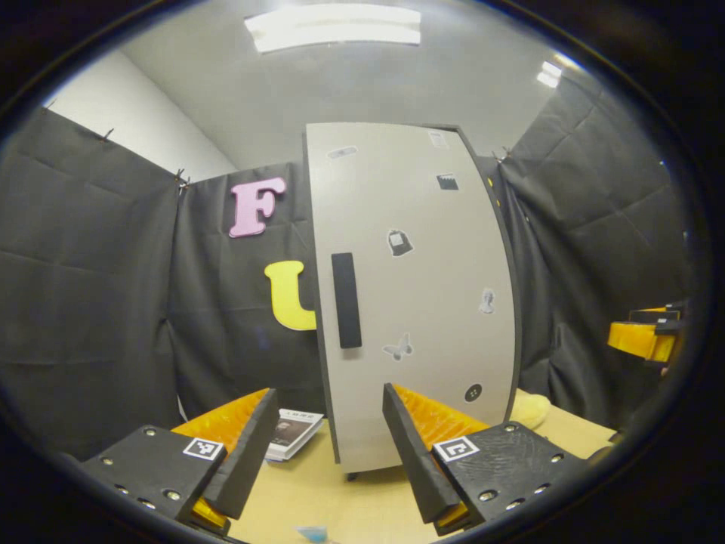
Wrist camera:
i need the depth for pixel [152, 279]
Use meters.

Depth: 0.826 meters.

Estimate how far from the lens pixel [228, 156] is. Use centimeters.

Looks like 234.5 centimeters.

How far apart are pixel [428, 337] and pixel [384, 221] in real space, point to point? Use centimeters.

I get 24.8 centimeters.

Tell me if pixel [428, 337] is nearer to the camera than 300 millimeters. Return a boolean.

False

